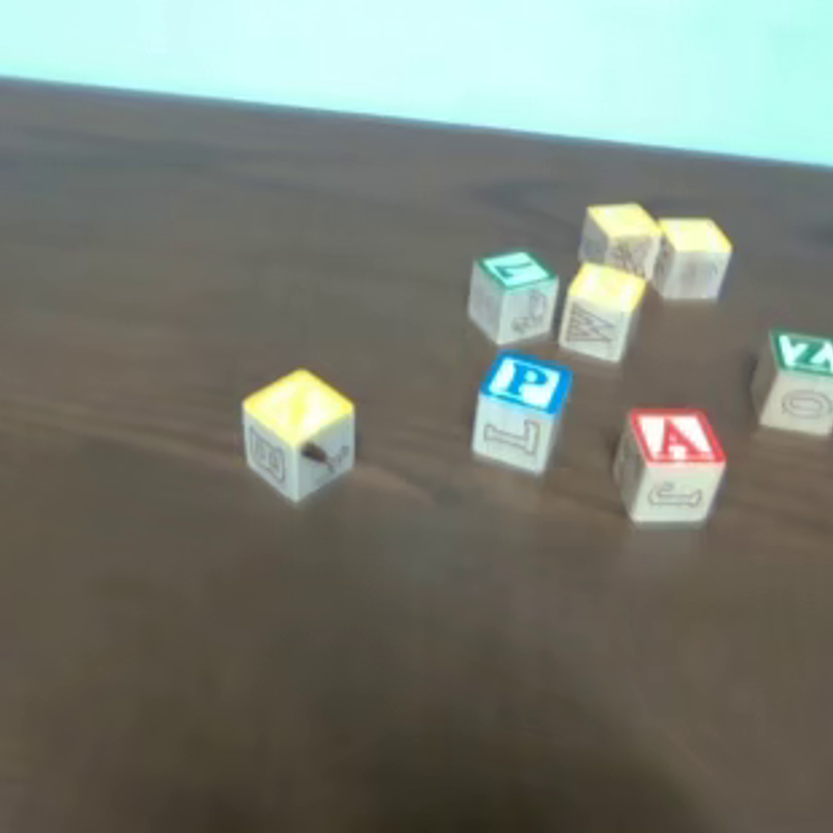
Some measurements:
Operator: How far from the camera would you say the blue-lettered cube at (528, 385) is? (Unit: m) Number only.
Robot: 0.330
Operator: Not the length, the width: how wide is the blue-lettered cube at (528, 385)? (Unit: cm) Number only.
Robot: 3.0
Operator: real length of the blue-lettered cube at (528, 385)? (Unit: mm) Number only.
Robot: 43
